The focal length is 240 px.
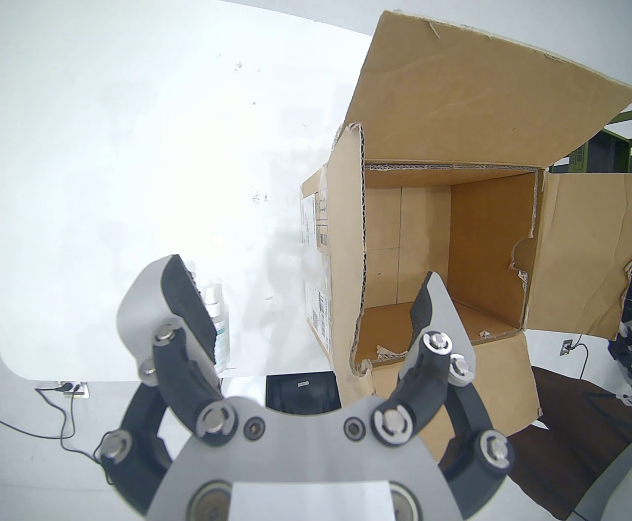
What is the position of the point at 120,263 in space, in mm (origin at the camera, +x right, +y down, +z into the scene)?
(-284, 0, 347)

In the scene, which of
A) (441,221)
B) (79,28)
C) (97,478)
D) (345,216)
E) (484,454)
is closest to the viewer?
(484,454)

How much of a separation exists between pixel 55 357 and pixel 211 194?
14.33 inches

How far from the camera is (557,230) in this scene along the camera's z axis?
31.6cm

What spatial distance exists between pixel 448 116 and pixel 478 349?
30.0cm

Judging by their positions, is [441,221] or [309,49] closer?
[309,49]

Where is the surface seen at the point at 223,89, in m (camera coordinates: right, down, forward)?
(-0.124, -0.257, 0.338)

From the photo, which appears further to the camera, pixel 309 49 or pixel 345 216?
pixel 309 49

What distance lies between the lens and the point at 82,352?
35.5 cm

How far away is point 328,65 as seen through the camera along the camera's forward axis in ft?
1.202

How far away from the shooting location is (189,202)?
0.354 m

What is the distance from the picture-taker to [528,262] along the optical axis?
1.112ft

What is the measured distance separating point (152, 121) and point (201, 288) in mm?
255

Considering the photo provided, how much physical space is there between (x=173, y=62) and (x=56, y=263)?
13.41 inches

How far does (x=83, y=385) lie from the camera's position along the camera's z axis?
2.989 ft

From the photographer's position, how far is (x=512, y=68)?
178mm

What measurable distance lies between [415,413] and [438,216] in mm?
485

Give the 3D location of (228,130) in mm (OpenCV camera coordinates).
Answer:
(-119, -200, 348)

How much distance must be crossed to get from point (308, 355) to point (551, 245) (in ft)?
1.390

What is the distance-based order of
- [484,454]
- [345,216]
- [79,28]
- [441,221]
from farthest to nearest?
[441,221]
[79,28]
[345,216]
[484,454]

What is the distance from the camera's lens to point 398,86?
0.604 ft

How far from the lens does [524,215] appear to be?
0.342 m
